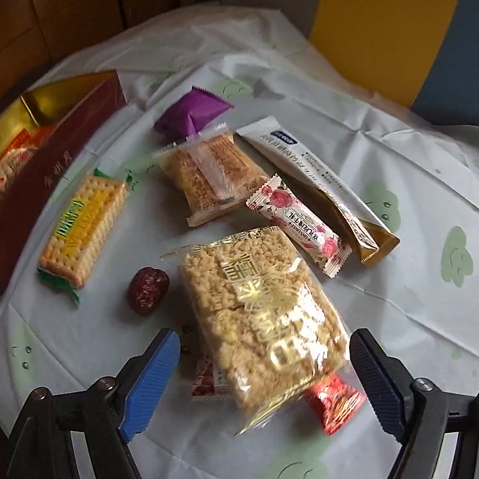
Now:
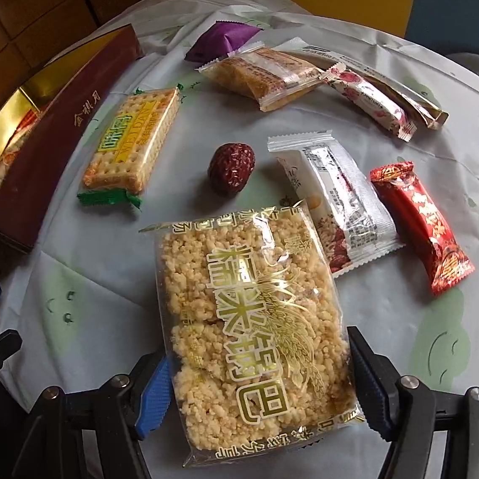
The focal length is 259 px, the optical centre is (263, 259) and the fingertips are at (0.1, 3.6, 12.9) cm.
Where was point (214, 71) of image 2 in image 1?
[167, 161]
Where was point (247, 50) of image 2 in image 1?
[206, 136]
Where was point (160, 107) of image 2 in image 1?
[107, 203]
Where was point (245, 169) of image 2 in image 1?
[156, 295]
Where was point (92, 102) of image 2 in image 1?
[63, 163]
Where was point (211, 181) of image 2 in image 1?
[130, 298]
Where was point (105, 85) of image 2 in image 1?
[83, 137]
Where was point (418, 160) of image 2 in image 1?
[337, 298]
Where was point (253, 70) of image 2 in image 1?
[195, 175]
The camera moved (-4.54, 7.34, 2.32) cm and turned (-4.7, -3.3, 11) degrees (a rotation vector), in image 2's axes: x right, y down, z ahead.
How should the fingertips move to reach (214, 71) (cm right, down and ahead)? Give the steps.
Match in image 1: (167, 161)
Lens distortion: too large to triangulate
Estimated depth ≈ 16.8 cm
Right of the camera ≈ -4.0 cm
Down from the camera ≈ -15.3 cm
From the fingertips = (right, down, depth) − fingertips = (-4.0, -15.3, 16.8) − (0.1, 3.6, 12.9) = (-4.1, -18.9, 3.9) cm
Between the fingers? no
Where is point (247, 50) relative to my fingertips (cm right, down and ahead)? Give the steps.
Match in image 1: (206, 136)
Lens distortion: too large to triangulate
Estimated depth ≈ 17.4 cm
Right of the camera ≈ -1.5 cm
Down from the camera ≈ -18.6 cm
From the fingertips = (right, down, depth) − fingertips = (-1.5, -18.6, 17.4) − (0.1, 3.6, 12.9) = (-1.6, -22.2, 4.5) cm
Between the fingers? no
